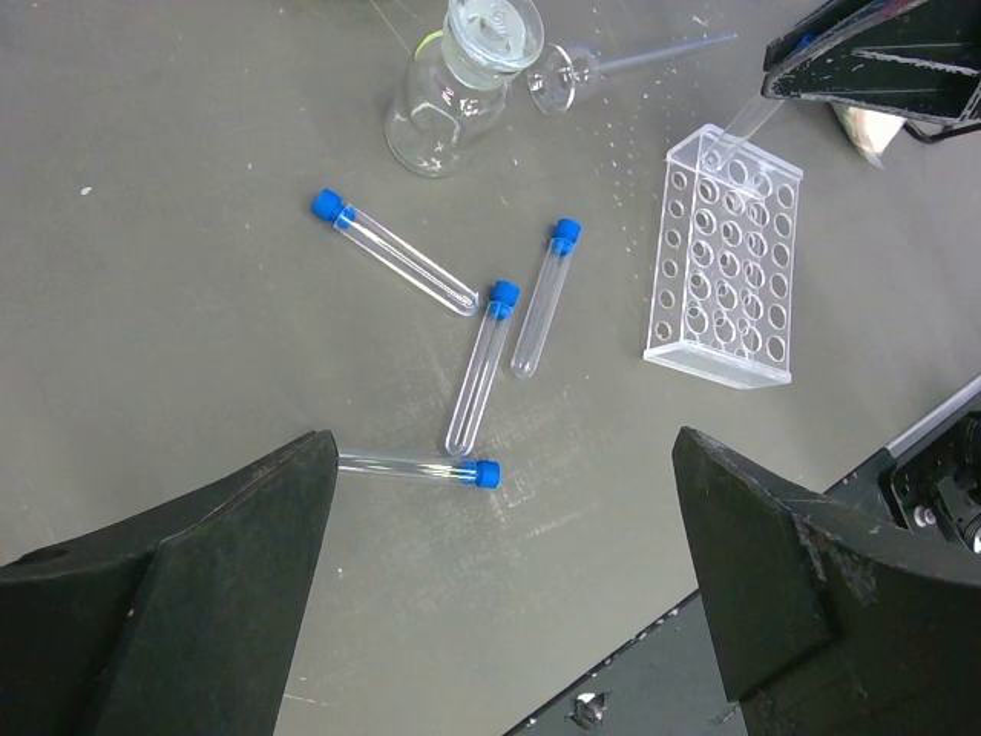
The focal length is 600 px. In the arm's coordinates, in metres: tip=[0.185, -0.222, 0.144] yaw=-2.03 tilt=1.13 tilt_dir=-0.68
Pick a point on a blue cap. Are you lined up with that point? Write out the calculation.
Blue cap: pixel (328, 203)
Going straight down, the gripper lands at: (384, 468)
Offset right in the image ~ -0.033 m
Offset up in the image ~ 0.114 m
Image right, in the arm's axes = (cos(yaw), sin(yaw)) = (cos(-2.03), sin(-2.03)) = (-0.443, -0.896)
Image up, in the arm's axes = (-sin(yaw), cos(yaw)) = (0.896, -0.443)
Move = offset right * image right + offset up * image up = -0.033 * (-0.443, -0.896) + 0.114 * (0.896, -0.443) = (0.117, -0.021) m
Goal = tip + move = (0.185, -0.222) + (0.117, -0.021) = (0.302, -0.243) m
Distance to move = sqrt(0.117**2 + (-0.021)**2) = 0.119 m
Lined up (within 0.02 m)? 0.119 >= 0.02, so no
